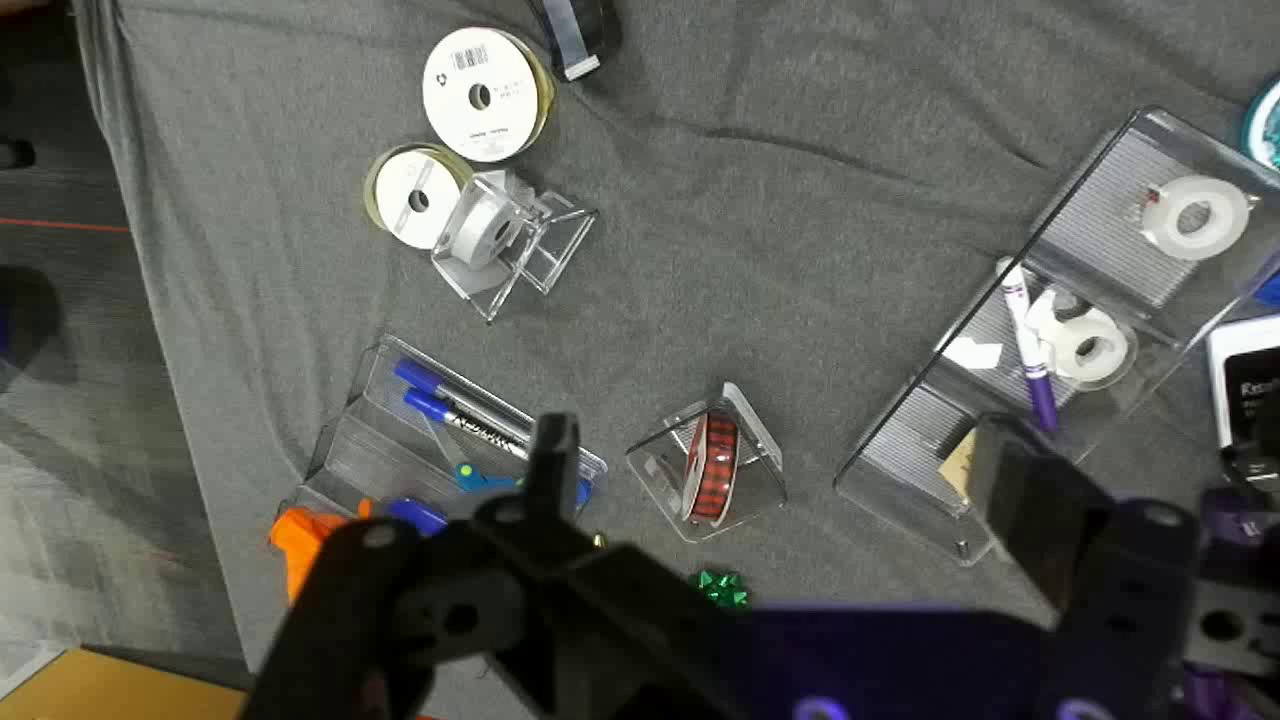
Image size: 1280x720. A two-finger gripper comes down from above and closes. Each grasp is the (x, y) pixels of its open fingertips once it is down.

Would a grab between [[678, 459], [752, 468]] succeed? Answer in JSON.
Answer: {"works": true}

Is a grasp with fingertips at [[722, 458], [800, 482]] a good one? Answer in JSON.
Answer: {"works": false, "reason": "finger_hits_object"}

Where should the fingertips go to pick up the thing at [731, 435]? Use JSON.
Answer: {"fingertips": [[679, 463], [746, 481]]}

